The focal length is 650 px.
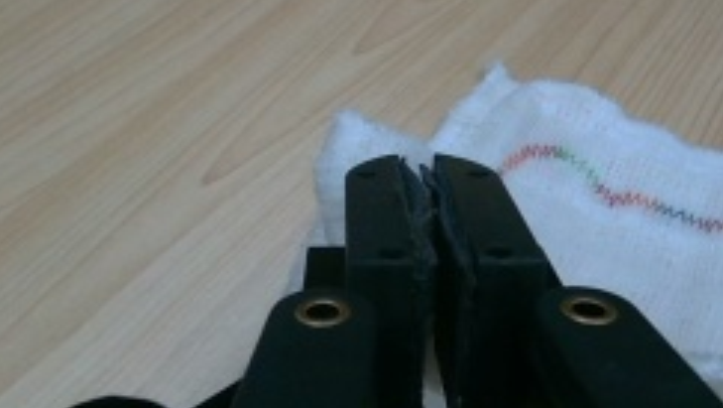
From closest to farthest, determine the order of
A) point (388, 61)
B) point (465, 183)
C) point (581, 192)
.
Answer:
point (465, 183)
point (581, 192)
point (388, 61)

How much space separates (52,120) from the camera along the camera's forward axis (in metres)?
0.220

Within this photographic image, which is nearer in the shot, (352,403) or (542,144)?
(352,403)

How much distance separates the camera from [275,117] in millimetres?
219

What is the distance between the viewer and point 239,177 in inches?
8.04

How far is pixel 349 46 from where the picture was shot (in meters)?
0.239

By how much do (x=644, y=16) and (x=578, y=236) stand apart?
110mm

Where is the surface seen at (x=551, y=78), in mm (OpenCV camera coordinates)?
(67, -44, 228)

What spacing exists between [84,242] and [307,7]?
0.405 ft

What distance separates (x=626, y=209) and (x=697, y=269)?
2.6 centimetres

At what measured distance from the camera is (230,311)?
0.580 ft

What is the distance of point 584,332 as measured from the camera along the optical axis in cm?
7.3

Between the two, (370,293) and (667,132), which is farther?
(667,132)

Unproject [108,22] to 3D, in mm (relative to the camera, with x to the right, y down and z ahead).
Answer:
(-96, -69, 249)

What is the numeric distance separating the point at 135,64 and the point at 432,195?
163 millimetres

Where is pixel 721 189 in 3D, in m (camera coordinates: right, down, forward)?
(0.112, -0.005, 0.199)

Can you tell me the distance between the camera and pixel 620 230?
0.190m

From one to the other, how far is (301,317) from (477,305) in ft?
0.076

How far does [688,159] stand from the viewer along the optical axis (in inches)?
8.08

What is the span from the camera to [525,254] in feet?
0.276

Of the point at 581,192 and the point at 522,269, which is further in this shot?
the point at 581,192

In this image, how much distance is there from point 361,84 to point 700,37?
0.129m

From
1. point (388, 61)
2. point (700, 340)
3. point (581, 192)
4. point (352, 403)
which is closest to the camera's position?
point (352, 403)
